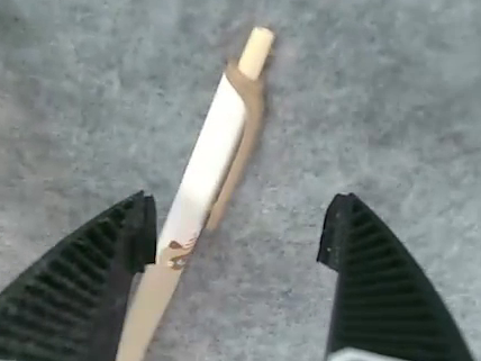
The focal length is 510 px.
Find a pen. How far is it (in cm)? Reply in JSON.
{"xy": [233, 124], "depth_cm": 13.5}
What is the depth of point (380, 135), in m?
0.139
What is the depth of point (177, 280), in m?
0.167
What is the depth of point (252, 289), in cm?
17.1
